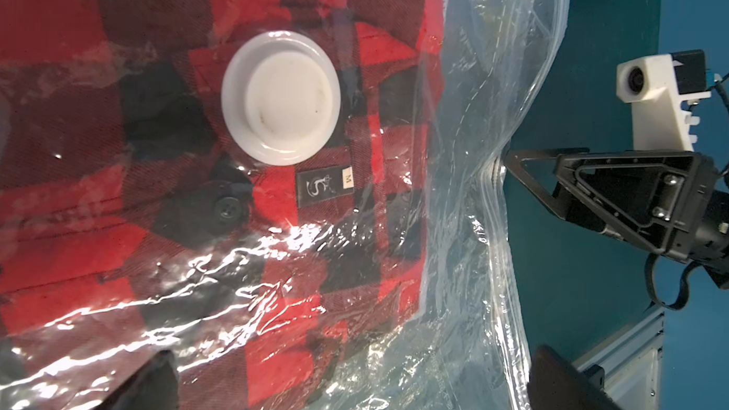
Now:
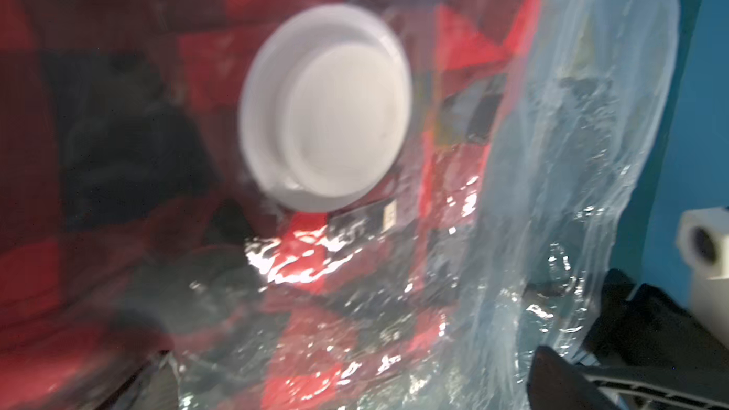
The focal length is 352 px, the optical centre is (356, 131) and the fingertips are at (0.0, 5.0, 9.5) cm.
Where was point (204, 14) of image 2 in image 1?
[201, 39]
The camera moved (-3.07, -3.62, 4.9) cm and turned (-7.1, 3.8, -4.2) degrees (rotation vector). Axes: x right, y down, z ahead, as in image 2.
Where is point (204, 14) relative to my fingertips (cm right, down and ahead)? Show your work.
In image 1: (201, 39)
Lens distortion: small, but non-square pixels can throw off triangulation
Depth: about 7.8 cm
Right of the camera: about -3.4 cm
Down from the camera: about -2.4 cm
Offset = (right, down, depth) - fingertips = (-3.4, -2.4, 7.8) - (0.0, 5.0, 9.5) = (-3.4, -7.4, -1.7) cm
Would closing now pinch that exact spot? no
